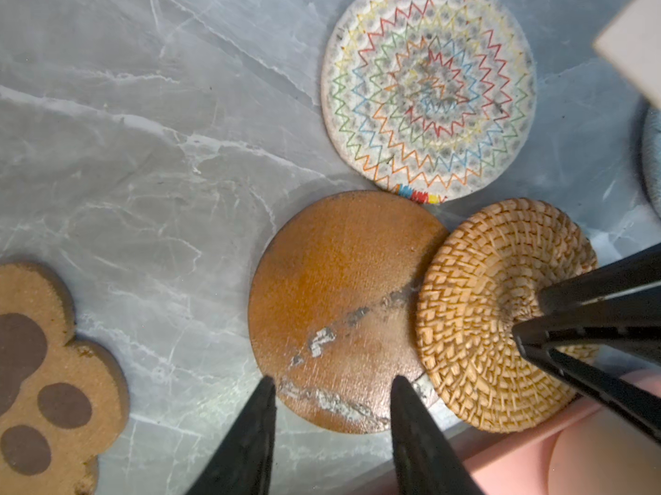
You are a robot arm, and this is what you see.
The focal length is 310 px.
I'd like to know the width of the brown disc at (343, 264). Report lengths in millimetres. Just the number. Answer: 78
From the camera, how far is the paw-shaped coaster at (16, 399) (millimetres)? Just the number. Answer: 143
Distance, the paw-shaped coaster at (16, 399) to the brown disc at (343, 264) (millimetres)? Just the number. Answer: 161
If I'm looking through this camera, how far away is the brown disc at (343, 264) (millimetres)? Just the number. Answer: 147
